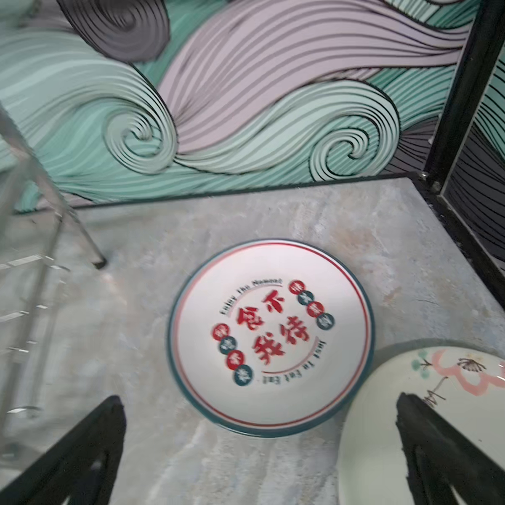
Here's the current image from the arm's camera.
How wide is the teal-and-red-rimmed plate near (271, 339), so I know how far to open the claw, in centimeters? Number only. 19.3
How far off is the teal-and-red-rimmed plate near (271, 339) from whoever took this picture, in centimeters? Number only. 28.1
